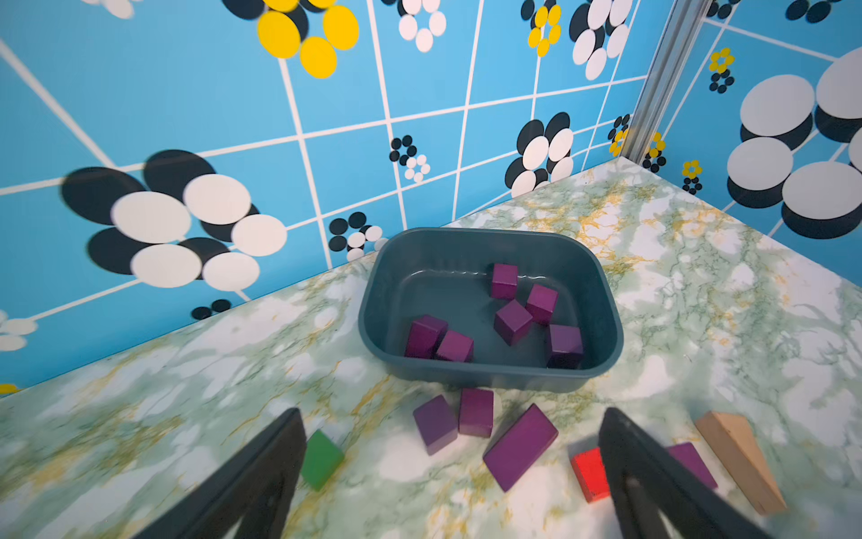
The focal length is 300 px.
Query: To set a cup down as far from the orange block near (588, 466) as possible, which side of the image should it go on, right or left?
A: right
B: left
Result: B: left
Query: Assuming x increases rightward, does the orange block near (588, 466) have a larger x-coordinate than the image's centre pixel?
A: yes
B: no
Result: A: yes
